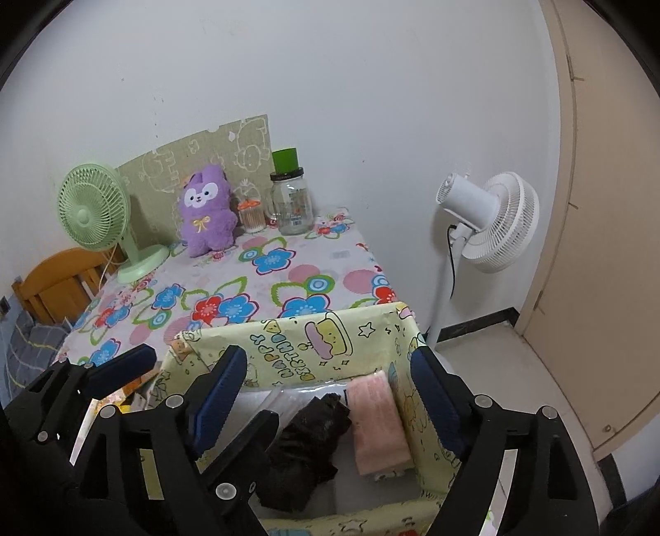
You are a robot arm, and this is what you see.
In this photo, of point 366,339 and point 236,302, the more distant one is point 236,302.
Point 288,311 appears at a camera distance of 13.7 inches.
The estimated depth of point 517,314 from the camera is 41.7 inches.
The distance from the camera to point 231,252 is 20.8 inches.
